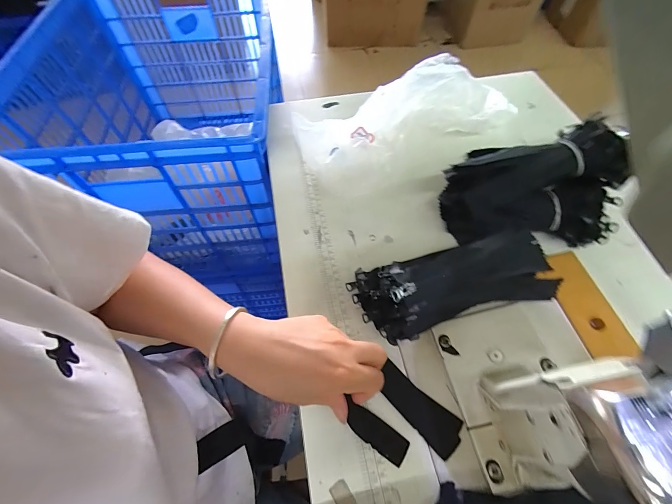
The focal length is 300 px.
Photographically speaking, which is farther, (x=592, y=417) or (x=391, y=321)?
(x=391, y=321)

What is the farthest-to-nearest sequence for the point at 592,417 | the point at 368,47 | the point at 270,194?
the point at 368,47 > the point at 270,194 > the point at 592,417

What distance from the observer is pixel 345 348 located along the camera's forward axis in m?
0.263

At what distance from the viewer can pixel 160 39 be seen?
2.791 feet

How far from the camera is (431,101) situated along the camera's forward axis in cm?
51.8

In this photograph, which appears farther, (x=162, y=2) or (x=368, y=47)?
(x=368, y=47)

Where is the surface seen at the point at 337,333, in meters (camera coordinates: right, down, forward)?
(0.001, 0.074, 0.279)

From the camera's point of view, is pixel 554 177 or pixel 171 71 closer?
pixel 554 177

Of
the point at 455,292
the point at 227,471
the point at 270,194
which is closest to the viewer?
the point at 455,292

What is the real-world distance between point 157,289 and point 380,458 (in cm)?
26.7

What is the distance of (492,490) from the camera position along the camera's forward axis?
10.14 inches

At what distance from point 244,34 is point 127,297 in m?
0.884

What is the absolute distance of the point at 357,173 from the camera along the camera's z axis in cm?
44.6

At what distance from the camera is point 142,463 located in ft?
0.716

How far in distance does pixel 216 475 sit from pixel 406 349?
0.840 feet

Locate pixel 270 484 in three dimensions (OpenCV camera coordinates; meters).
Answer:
(-0.107, 0.380, 0.498)

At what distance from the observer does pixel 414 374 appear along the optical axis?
323 millimetres

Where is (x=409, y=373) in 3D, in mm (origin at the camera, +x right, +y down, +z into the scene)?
(78, 130, 325)

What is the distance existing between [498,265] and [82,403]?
35.5cm

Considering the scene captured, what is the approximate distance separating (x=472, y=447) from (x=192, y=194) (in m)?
0.543

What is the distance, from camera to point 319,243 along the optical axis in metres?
0.409

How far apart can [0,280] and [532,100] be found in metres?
0.722

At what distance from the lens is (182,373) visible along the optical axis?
41.7 centimetres
